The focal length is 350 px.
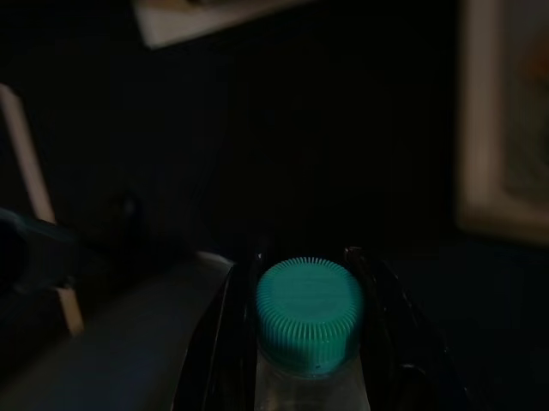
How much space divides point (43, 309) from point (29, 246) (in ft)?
1.299

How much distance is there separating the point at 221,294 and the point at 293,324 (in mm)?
20

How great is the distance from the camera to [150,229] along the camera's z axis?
0.673m

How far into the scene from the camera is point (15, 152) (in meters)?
0.708

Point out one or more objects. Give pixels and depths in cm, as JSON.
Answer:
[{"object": "teal-capped bottle", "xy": [310, 330], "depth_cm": 7.6}]

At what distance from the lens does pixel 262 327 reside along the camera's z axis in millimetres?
80

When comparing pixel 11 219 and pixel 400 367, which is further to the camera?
pixel 11 219

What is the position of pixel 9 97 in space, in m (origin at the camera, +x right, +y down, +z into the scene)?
(-0.545, -0.210, 0.711)

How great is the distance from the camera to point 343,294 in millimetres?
85

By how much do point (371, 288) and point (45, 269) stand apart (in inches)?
18.61

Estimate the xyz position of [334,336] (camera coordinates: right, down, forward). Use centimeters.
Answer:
(1.3, 3.0, 7.6)

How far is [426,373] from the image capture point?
6.3 cm

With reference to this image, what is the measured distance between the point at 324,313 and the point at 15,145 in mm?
842

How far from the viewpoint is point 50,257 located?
17.33 inches

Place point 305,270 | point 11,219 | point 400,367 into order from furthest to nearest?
point 11,219 > point 305,270 > point 400,367

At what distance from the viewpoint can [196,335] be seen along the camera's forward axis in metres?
0.074

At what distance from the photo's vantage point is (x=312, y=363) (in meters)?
0.077
